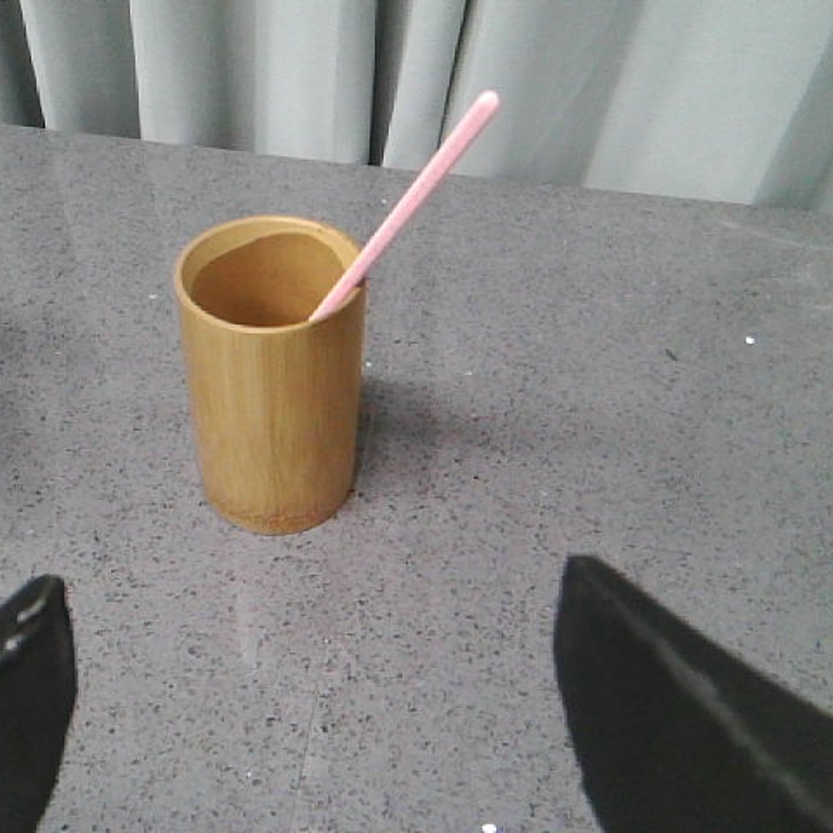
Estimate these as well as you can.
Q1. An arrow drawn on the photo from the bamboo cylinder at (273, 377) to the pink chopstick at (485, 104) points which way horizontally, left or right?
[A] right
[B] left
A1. A

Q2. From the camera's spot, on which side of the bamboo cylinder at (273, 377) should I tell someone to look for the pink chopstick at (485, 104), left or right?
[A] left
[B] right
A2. B

